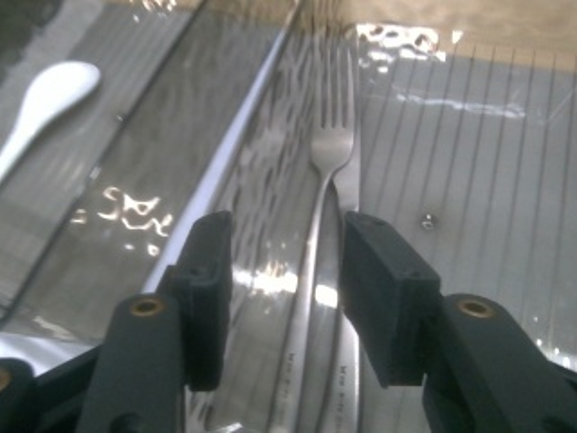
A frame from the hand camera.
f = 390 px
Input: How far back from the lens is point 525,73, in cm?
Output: Approximately 22.9 cm
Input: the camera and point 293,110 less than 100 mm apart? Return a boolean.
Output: False
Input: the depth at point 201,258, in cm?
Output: Approximately 7.6 cm
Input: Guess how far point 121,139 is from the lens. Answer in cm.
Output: Approximately 15.1 cm
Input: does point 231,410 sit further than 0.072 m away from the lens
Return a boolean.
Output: True
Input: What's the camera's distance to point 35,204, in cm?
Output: Approximately 23.1 cm
